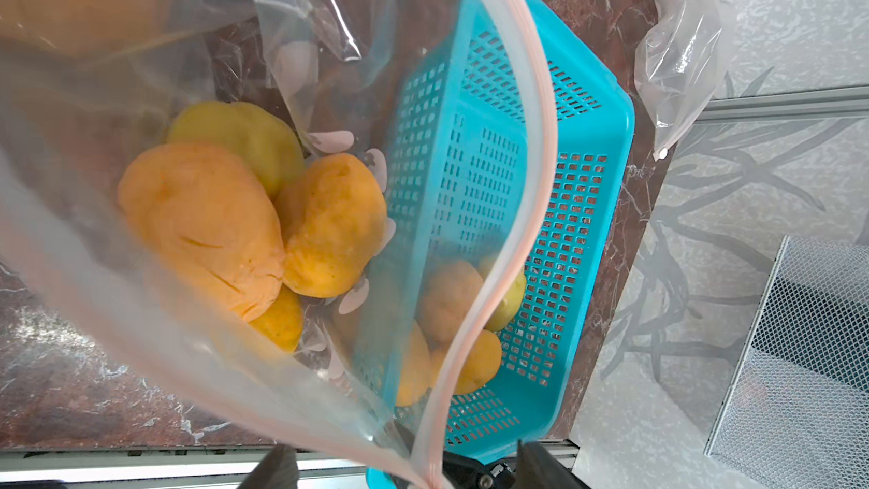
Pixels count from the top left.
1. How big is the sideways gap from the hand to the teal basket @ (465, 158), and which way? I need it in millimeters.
64 mm right
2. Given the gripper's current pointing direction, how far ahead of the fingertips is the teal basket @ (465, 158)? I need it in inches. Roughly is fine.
about 13 in
